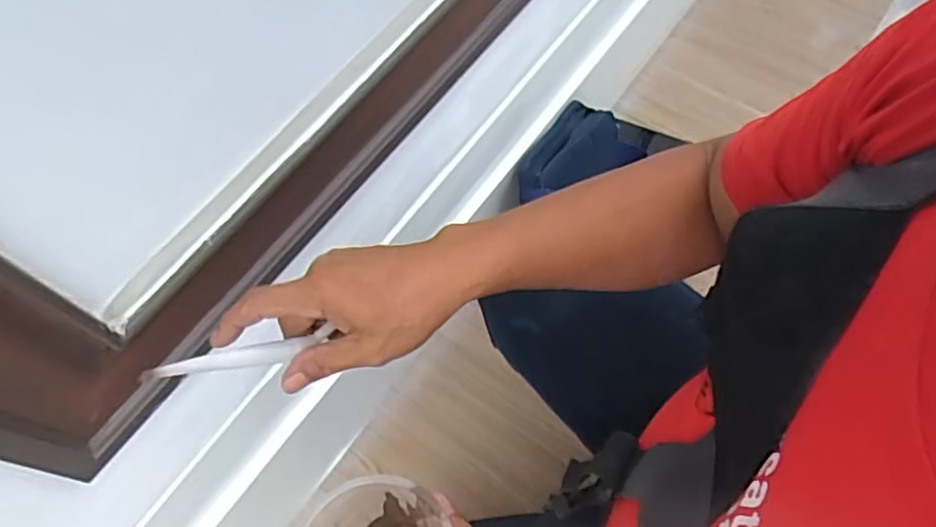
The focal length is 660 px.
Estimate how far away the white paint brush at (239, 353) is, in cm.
42.0
